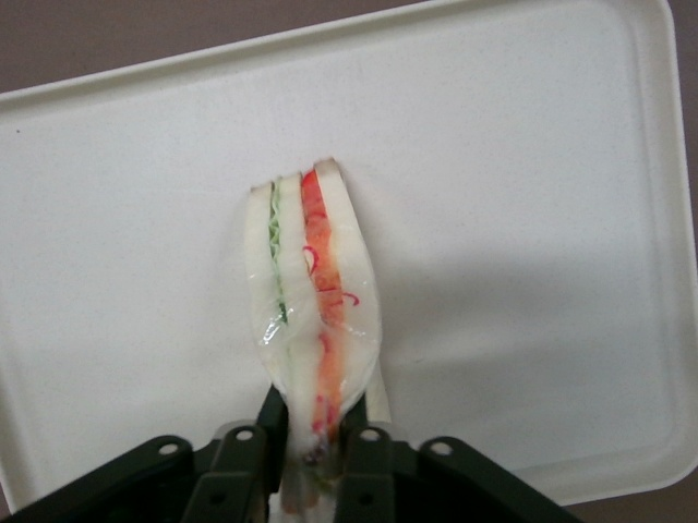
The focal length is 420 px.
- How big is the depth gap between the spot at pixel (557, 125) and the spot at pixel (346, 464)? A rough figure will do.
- Around 11 centimeters deeper.
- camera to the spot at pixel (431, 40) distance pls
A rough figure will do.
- 21 centimeters, roughly.
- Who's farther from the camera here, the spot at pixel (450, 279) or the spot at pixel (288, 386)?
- The spot at pixel (450, 279) is further away.
